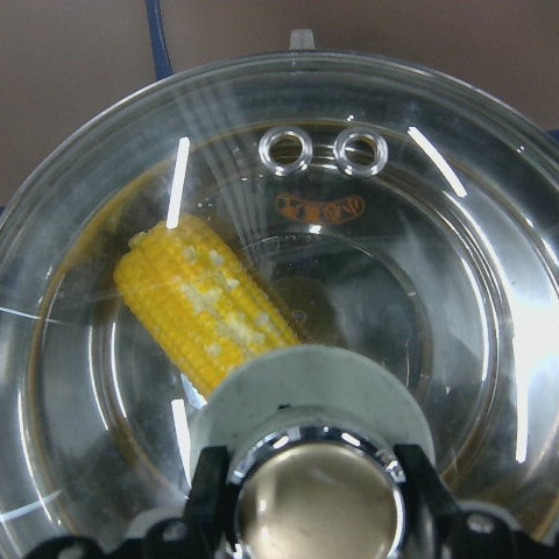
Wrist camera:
(1) How would you describe where the pot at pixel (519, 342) is, relative to the fingers, on all three gripper axes in inches?
Solution: right: 3.6 inches, up: 0.9 inches and forward: 2.7 inches
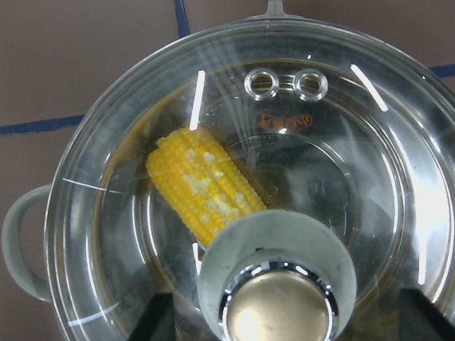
(2) How would you describe where the pot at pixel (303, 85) is, relative to the fingers, on all three gripper axes in inches?
Solution: right: 0.6 inches, up: 3.8 inches and forward: 2.5 inches
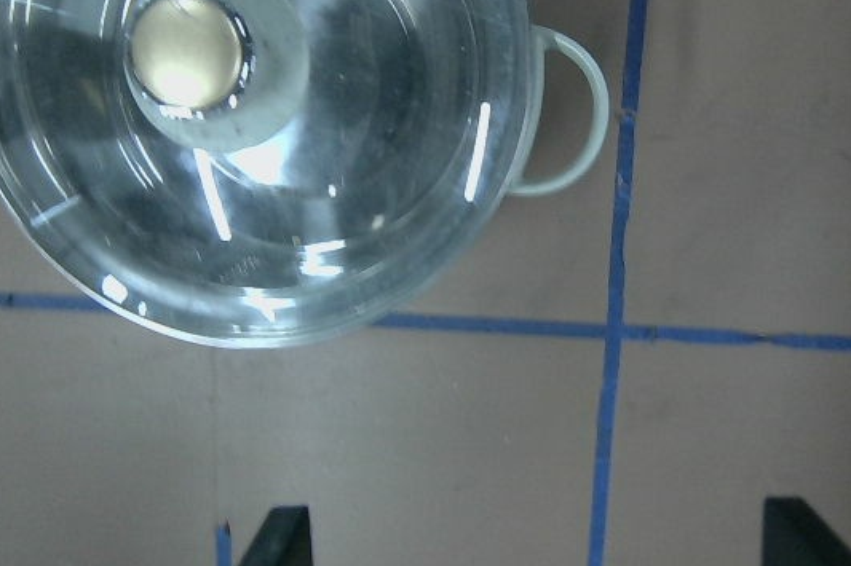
(3) How would you describe where the pot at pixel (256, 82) is, relative to the fingers, on all three gripper axes in inches?
Solution: left: 3.5 inches, up: 4.1 inches and forward: 4.3 inches
